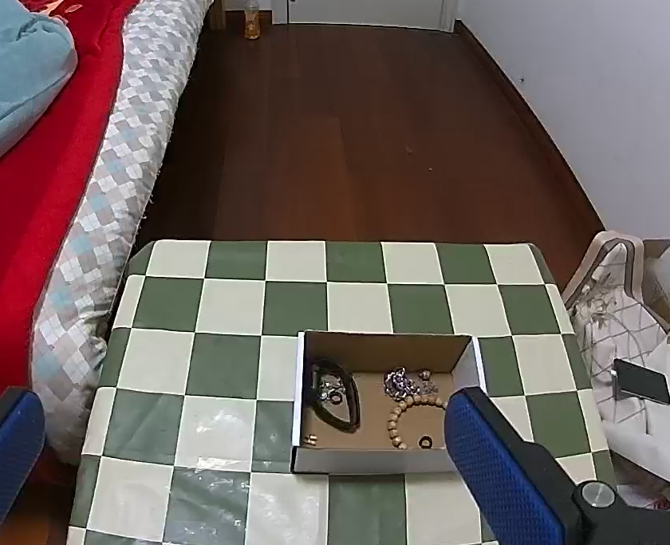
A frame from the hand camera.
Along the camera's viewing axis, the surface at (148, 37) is 97.6 cm out.
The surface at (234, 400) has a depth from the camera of 48.3 cm.
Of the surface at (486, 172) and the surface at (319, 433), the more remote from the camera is the surface at (486, 172).
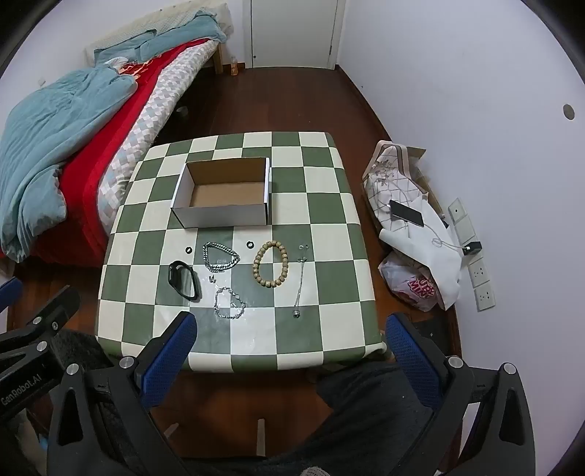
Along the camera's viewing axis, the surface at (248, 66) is 171.2 cm out.
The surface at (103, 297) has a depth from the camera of 34.1 cm.
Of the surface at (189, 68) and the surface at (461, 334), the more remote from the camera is the surface at (189, 68).
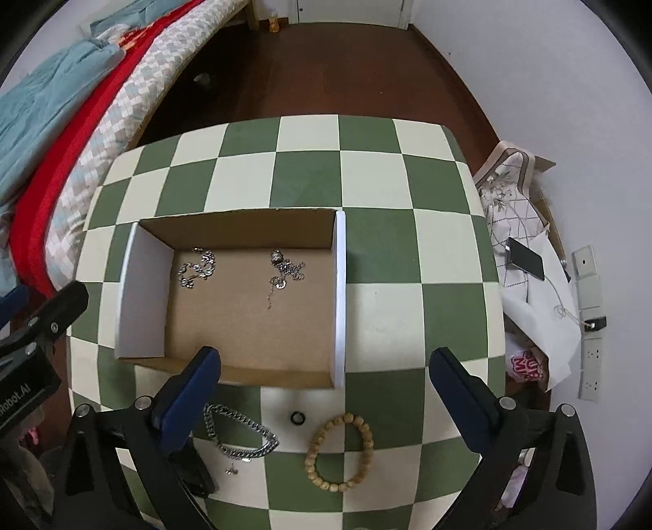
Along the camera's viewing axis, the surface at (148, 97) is 36.2 cm out.
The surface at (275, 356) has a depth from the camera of 21.0 cm.
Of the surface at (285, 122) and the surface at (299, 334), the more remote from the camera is the surface at (285, 122).
